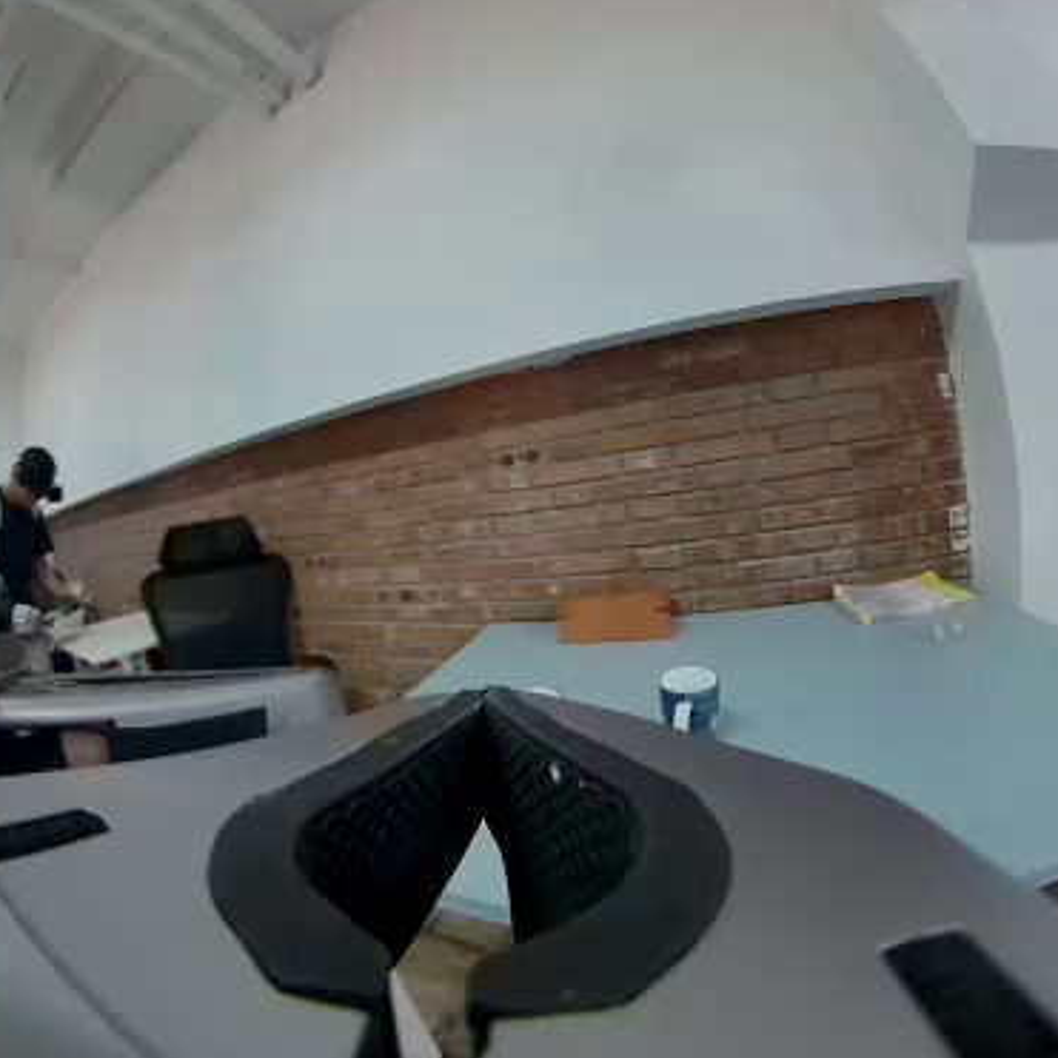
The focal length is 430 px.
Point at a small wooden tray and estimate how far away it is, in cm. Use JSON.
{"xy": [600, 617], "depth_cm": 88.7}
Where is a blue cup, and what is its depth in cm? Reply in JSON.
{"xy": [688, 688], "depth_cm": 47.9}
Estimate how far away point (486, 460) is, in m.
1.151
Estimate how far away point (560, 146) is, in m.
0.880
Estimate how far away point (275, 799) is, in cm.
6.1
